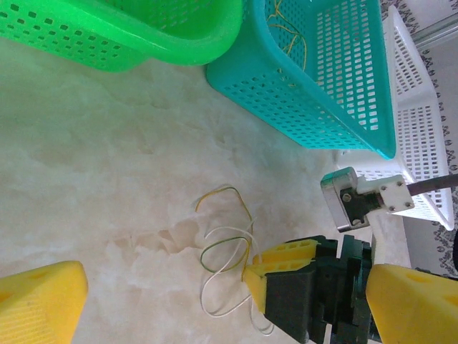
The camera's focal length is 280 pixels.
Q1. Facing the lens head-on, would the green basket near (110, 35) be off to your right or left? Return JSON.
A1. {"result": "right"}

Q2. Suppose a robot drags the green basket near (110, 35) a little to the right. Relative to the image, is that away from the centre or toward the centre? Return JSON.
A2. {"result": "toward the centre"}

